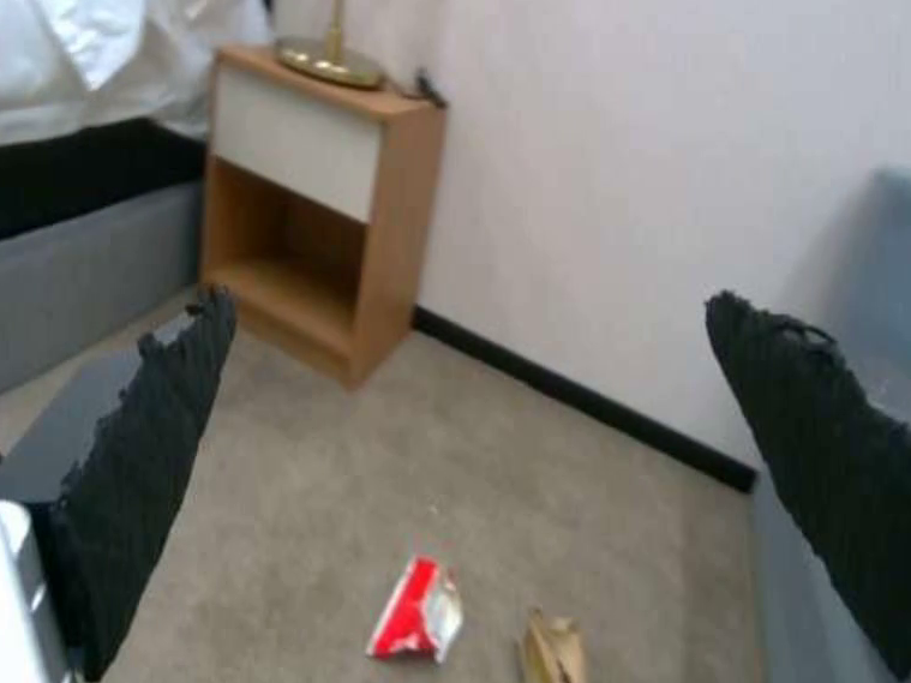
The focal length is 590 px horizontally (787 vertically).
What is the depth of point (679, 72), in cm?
115.7
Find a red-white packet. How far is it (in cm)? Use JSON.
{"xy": [414, 610], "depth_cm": 81.1}
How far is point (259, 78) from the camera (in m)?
1.117
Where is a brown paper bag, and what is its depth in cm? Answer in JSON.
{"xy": [552, 649], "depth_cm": 77.3}
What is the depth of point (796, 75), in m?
1.083
